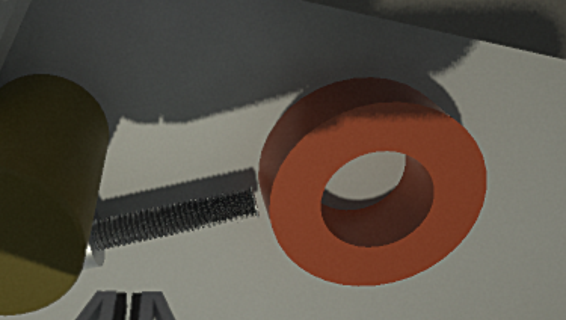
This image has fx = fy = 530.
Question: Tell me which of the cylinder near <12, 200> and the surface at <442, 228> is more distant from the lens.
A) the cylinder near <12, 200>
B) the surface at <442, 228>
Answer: B

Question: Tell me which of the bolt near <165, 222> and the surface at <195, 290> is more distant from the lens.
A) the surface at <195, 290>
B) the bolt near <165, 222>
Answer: A

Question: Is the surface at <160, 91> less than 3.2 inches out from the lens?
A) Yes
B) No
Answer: B

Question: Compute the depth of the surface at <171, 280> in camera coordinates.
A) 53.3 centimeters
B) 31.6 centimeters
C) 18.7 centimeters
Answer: C

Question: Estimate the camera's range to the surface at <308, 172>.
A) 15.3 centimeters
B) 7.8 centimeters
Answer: A

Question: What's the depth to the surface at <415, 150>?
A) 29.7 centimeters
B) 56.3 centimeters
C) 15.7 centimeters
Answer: C

